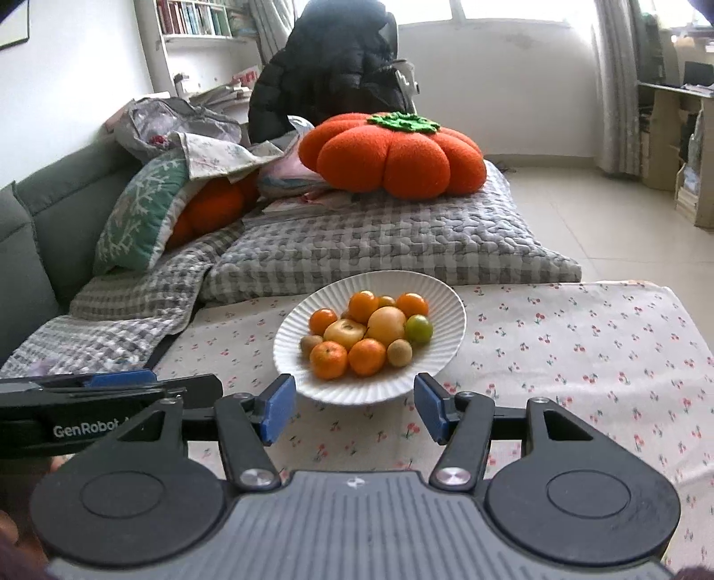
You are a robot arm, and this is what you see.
> Of point column 250, row 141 and point column 521, row 427, which lies nearer to the camera? Reply in plain English.
Point column 521, row 427 is nearer.
> Let me know the depth of point column 341, row 109. Report lengths in cm. Reply in plain English.
I'd say 101.9cm.
> Which one is deeper in the image, point column 488, row 388 or point column 418, row 286? Reply in plain English.
It's point column 418, row 286.
> distance camera point column 561, row 274
Report lengths in cm. Reply in plain English.
Roughly 40.2cm from the viewpoint.
